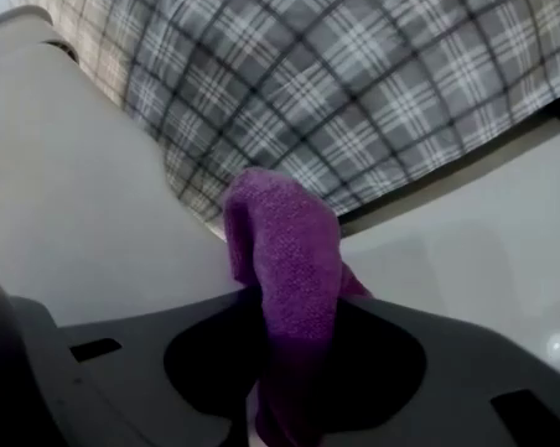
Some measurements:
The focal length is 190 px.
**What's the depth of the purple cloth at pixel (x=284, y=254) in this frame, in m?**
Looking through the camera, the purple cloth at pixel (x=284, y=254) is about 0.074 metres away.

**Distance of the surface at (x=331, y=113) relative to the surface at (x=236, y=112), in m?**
Taking depth into account, the surface at (x=236, y=112) and the surface at (x=331, y=113) are 0.116 metres apart.

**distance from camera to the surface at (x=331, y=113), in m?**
The surface at (x=331, y=113) has a depth from the camera of 0.178 metres.

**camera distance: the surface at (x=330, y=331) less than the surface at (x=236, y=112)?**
Yes.

